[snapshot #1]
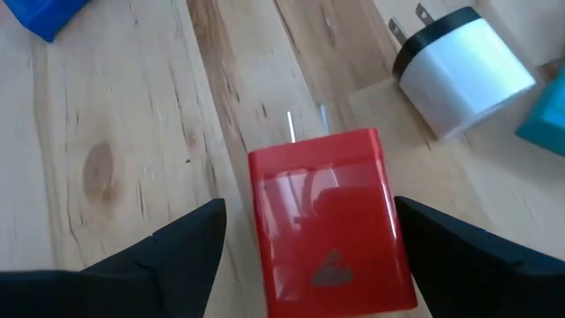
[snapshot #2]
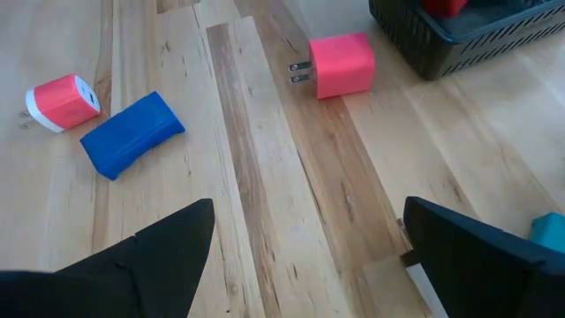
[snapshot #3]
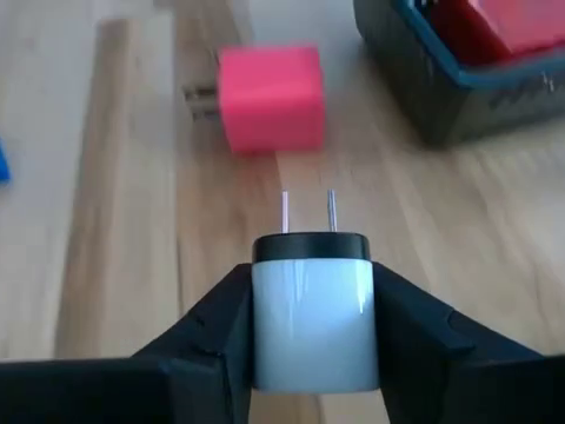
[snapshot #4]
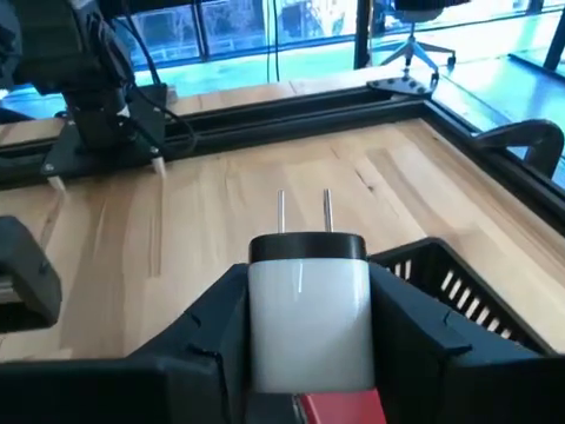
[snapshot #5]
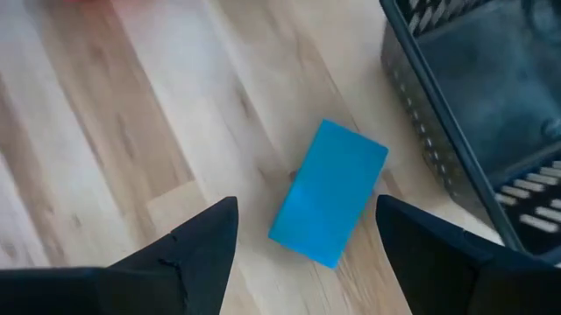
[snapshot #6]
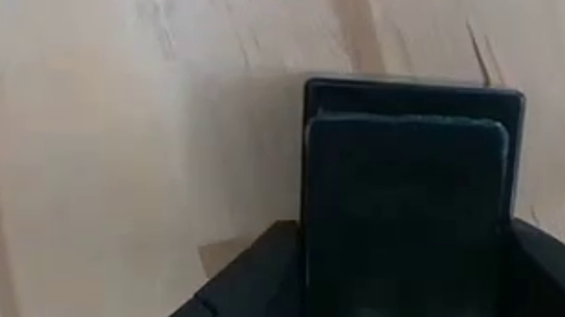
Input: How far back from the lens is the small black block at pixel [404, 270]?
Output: Depth: 94 mm.
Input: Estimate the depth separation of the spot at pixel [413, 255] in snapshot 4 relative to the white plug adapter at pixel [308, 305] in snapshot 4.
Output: The spot at pixel [413, 255] in snapshot 4 is farther by 141 mm.
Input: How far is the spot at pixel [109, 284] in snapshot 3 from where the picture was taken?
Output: It's about 141 mm away.
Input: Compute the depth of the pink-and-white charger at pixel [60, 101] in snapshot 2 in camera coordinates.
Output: That's 203 mm.
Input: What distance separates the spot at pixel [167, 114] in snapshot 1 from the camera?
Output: Roughly 132 mm from the viewpoint.
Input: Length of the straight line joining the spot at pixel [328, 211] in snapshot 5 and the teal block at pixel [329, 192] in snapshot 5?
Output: I get 9 mm.
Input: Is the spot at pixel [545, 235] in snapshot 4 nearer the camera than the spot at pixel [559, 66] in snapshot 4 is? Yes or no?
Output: Yes.
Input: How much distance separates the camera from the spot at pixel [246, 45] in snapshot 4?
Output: The spot at pixel [246, 45] in snapshot 4 sits about 3153 mm away.
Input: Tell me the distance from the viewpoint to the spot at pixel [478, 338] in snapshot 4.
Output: Maybe 64 mm.
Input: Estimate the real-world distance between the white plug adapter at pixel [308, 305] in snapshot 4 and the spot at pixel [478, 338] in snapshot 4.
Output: 32 mm or so.
